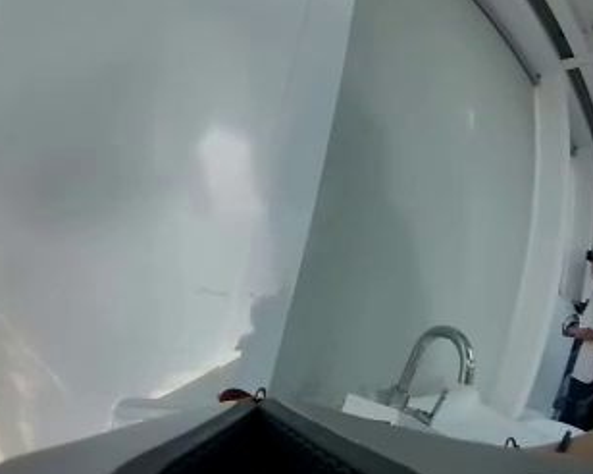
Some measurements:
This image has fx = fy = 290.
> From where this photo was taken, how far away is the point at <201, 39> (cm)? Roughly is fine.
The depth is 37 cm.
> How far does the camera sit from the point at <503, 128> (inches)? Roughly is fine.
The point at <503, 128> sits about 49 in away.
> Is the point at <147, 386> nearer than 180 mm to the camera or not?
No
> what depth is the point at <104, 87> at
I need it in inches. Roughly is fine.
12 in or so.
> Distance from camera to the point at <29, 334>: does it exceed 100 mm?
Yes
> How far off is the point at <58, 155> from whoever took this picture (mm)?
Roughly 285 mm.
